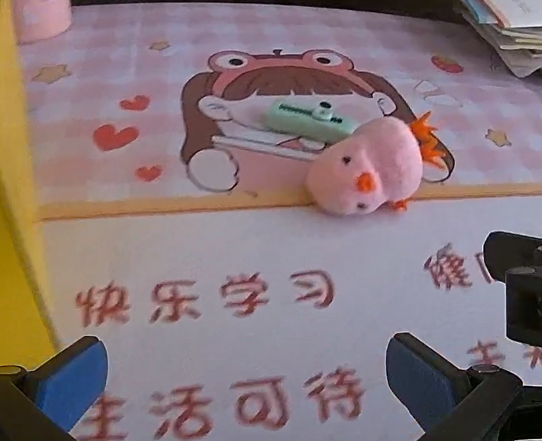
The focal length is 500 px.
distance camera to the surface at (x=3, y=308): 0.179 m.
greater camera distance (the surface at (x=120, y=9), the surface at (x=74, y=280)): The surface at (x=120, y=9).
the surface at (x=50, y=7) vs the surface at (x=88, y=172) nearer camera: The surface at (x=88, y=172).
the surface at (x=468, y=92) z-depth: 0.471 m.
the surface at (x=487, y=90) observed depth: 0.482 m.
